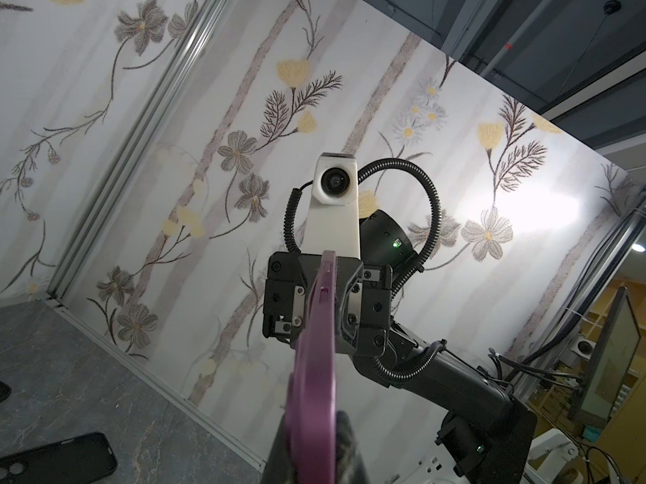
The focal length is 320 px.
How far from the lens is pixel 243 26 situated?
0.756m

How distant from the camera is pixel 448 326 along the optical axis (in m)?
0.747

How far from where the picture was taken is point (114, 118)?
0.703 metres

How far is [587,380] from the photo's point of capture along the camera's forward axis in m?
0.541

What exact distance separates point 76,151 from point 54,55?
19.0 cm

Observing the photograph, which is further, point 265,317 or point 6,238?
point 6,238

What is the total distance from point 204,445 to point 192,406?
0.465 feet

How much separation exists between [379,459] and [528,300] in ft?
1.596

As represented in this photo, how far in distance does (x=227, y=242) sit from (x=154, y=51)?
0.426 metres

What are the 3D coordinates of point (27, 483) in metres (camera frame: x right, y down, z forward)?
(-0.393, 0.300, 0.419)

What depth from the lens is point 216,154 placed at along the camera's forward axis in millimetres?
770

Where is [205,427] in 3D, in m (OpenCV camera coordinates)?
(-0.255, 0.377, 0.691)

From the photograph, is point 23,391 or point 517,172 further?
point 517,172

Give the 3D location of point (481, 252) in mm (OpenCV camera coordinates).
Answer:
(360, 21, 737)

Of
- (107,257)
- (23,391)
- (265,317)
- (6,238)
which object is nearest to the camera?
(265,317)

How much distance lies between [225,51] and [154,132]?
0.827 ft

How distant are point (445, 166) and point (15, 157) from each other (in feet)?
2.805

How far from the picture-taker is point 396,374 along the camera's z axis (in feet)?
1.084

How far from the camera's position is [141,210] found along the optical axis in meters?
0.788

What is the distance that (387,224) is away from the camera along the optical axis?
0.336 m

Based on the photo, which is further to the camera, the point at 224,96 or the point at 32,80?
the point at 224,96

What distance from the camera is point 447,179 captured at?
2.417ft

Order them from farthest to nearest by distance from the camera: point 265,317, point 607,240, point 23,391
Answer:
point 607,240 > point 23,391 > point 265,317
